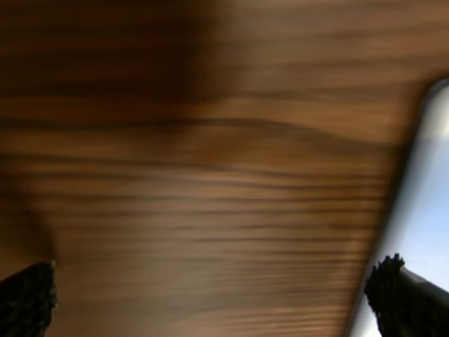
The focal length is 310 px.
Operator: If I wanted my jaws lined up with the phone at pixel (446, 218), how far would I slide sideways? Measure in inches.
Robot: Around 3 inches to the right.
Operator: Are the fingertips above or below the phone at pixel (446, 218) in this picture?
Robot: The fingertips appear below the phone at pixel (446, 218) in the picture.
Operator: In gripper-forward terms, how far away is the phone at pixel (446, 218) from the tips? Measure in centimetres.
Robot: Still 2 centimetres.
